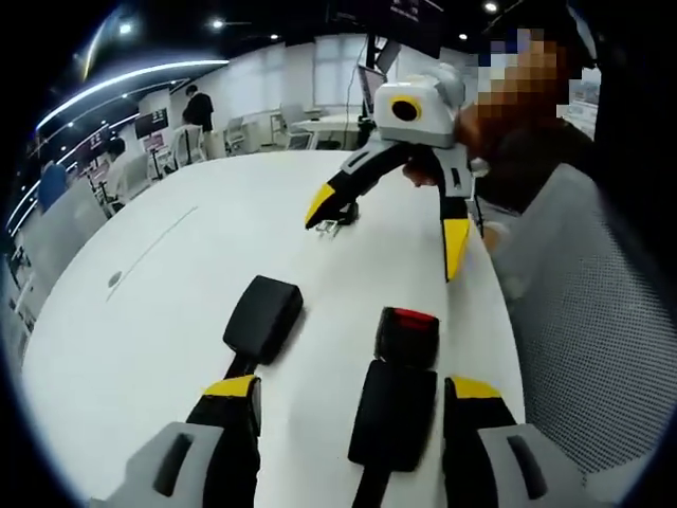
Q1. Farther one, the surface at <459, 132> or the surface at <323, 442>?
A1. surface at <459, 132>

Q2. Farther one, the surface at <303, 98> or the surface at <322, 330>?
A2. surface at <303, 98>

Q3. Farther one, the surface at <336, 195> or the surface at <325, 252>?
A3. surface at <325, 252>

Q4. What is the distance between the camera and the surface at <399, 276> in meters? Round it. Digits only.
A4. 0.25

Q5. What is the true 3D distance from the surface at <336, 195> to the surface at <399, 276> in meters? Round it. Digits only.
A5. 0.11

